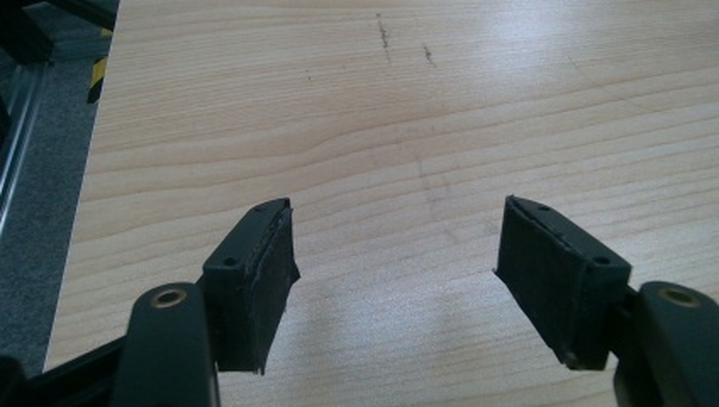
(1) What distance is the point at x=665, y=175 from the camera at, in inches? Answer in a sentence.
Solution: In this image, the depth of the point at x=665, y=175 is roughly 6.2 in.
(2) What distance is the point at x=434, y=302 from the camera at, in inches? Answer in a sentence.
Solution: In this image, the depth of the point at x=434, y=302 is roughly 5.3 in.
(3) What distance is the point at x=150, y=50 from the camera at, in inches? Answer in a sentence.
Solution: In this image, the depth of the point at x=150, y=50 is roughly 8.0 in.
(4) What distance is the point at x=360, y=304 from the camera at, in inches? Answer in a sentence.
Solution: In this image, the depth of the point at x=360, y=304 is roughly 5.3 in.
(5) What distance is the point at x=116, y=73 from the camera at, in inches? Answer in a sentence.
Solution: In this image, the depth of the point at x=116, y=73 is roughly 7.7 in.
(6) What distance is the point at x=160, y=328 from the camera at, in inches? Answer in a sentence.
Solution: In this image, the depth of the point at x=160, y=328 is roughly 2.3 in.
